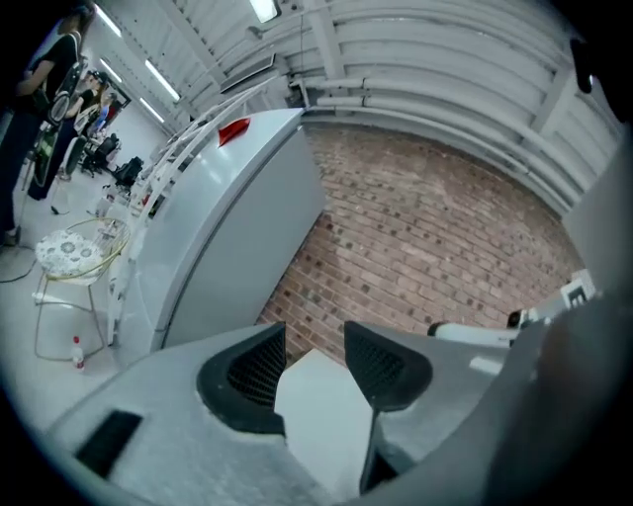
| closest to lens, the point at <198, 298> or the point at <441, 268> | the point at <198, 298> |
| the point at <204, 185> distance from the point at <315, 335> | 83 cm |
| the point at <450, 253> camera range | 67 cm |
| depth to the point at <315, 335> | 73 cm |
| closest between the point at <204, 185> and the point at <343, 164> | the point at <204, 185> |
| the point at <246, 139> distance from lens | 42 cm |
